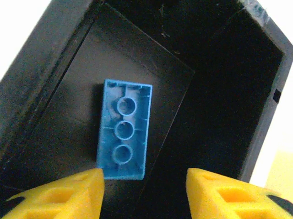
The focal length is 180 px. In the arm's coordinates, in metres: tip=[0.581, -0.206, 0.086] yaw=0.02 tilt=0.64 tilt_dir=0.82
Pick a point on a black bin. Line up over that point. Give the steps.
Black bin: at (64, 81)
Where the gripper would land: (124, 162)
Offset right in the picture ~ -0.035 m
Offset up in the picture ~ 0.056 m
Picture right, in the arm's axes = (cos(yaw), sin(yaw)) = (cos(0.02), sin(0.02)) = (1.000, 0.020)
Picture up, in the arm's axes = (-sin(yaw), cos(yaw)) = (-0.020, 1.000)
Move = offset right * picture right + offset up * picture up = -0.035 * (1.000, 0.020) + 0.056 * (-0.020, 1.000) = (-0.036, 0.055) m
New position = tip + move = (0.581, -0.206) + (-0.036, 0.055) = (0.545, -0.151) m
Length of the move = sqrt((-0.036)**2 + 0.055**2) = 0.066 m
Lined up before moving (within 0.02 m)? 0.066 >= 0.02, so no
